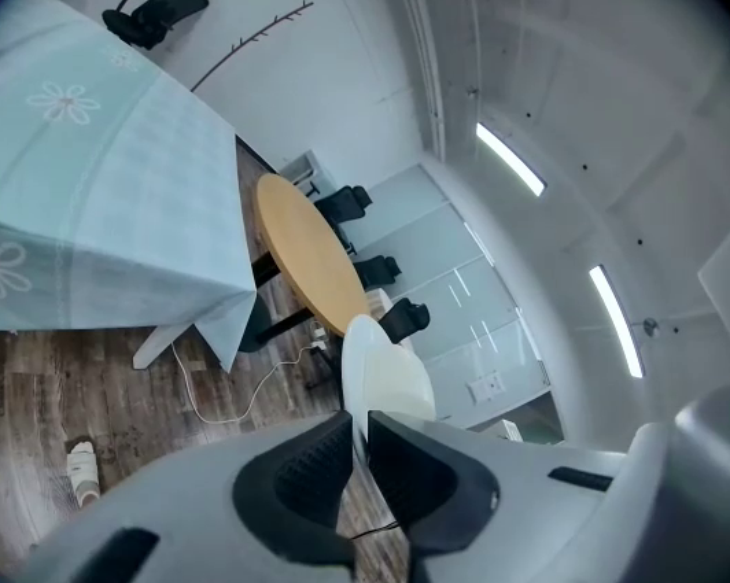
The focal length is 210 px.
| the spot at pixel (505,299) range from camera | 260 cm. |
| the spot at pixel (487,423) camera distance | 237 cm. |
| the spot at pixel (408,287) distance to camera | 306 cm. |
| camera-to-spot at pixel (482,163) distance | 307 cm. |
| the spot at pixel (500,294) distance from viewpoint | 264 cm. |
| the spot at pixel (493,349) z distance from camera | 250 cm. |
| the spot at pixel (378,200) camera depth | 357 cm. |
